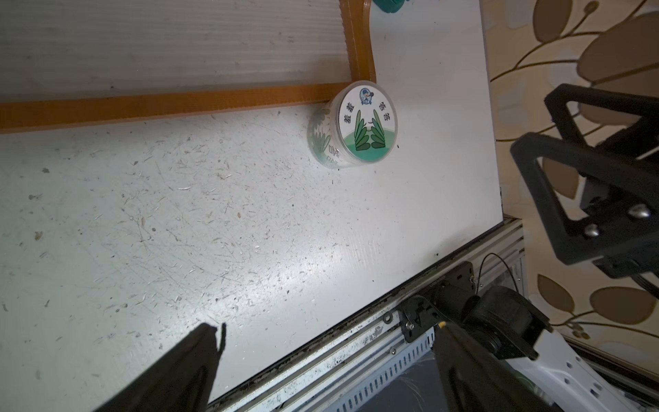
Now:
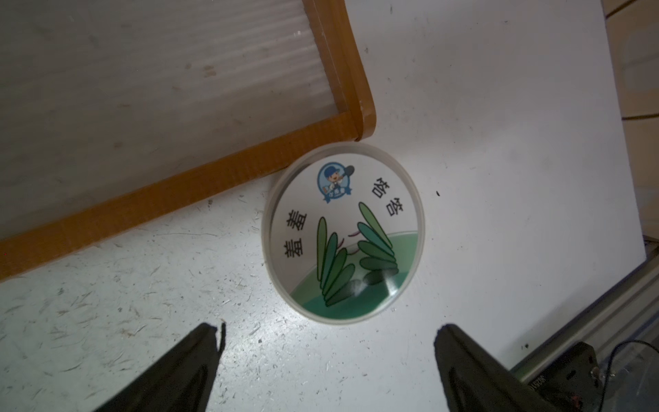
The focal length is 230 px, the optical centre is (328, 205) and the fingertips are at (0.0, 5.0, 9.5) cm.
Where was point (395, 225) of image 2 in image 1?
[386, 125]
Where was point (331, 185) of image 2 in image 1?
[364, 97]
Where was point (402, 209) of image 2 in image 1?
[389, 119]
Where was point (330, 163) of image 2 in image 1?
[364, 88]
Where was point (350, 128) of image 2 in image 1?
[367, 78]
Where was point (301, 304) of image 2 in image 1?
[346, 145]
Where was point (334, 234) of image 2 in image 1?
[363, 119]
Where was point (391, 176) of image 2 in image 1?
[387, 103]
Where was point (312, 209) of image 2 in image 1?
[356, 105]
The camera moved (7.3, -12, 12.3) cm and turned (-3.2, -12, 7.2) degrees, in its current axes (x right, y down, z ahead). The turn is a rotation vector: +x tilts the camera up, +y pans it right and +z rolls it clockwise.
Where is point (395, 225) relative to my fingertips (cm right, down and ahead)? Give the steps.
In image 1: (386, 125)
Lens distortion: small, but non-square pixels can throw off triangulation
Estimated depth ≈ 11.5 cm
Right of the camera = (x − centre x) × depth ÷ focal length = (395 − 328) × 11.5 ÷ 230 = 3.4 cm
Down from the camera = (y − centre y) × depth ÷ focal length = (225 − 205) × 11.5 ÷ 230 = 1.0 cm
Offset = (right, down, depth) − fingertips = (3.4, 1.0, 11.5) − (0.0, 5.0, 9.5) = (3.4, -4.0, 2.0) cm
Would closing now pinch that exact spot? no
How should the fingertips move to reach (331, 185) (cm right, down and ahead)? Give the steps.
In image 1: (364, 97)
Lens distortion: small, but non-square pixels can throw off triangulation
Estimated depth ≈ 10.5 cm
Right of the camera = (x − centre x) × depth ÷ focal length = (331 − 328) × 10.5 ÷ 230 = 0.1 cm
Down from the camera = (y − centre y) × depth ÷ focal length = (185 − 205) × 10.5 ÷ 230 = -0.9 cm
Offset = (right, down, depth) − fingertips = (0.1, -0.9, 10.5) − (0.0, 5.0, 9.5) = (0.1, -5.9, 1.0) cm
Would closing now pinch that exact spot? no
